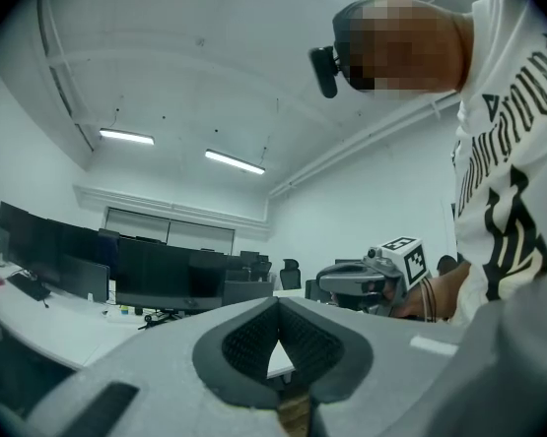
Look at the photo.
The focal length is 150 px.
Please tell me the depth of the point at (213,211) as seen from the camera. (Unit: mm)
approximately 3492 mm
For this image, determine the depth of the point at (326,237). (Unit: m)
approximately 2.667 m
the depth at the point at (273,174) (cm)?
approximately 409.2 cm
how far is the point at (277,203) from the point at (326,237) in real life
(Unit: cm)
approximately 225.5 cm
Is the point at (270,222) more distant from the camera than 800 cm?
no
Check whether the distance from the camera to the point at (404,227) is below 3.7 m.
yes
